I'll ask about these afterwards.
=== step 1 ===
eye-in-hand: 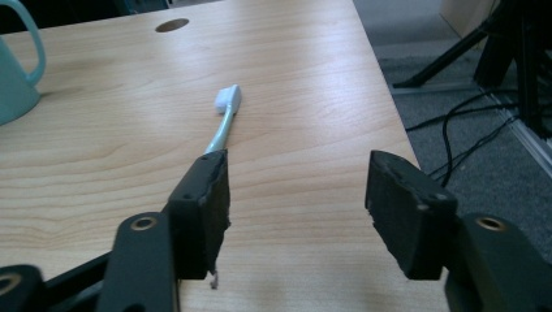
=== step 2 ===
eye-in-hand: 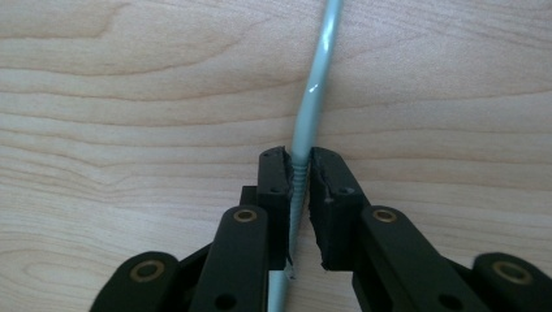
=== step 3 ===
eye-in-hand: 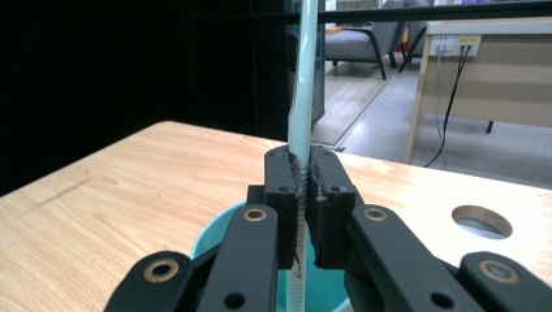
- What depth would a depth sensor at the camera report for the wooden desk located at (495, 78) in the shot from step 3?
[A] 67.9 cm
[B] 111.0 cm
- B
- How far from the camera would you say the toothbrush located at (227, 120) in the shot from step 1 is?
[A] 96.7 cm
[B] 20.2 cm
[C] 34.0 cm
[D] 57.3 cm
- B
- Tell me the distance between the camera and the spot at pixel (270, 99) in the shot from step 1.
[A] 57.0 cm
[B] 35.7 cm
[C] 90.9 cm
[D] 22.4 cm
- D
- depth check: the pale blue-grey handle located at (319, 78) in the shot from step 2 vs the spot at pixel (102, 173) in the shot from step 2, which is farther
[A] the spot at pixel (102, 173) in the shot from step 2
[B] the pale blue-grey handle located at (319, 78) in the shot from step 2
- A
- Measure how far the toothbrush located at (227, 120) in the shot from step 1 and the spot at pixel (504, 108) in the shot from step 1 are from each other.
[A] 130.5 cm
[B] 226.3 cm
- A
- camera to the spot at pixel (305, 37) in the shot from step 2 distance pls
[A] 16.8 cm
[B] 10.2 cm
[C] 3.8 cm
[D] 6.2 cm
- B
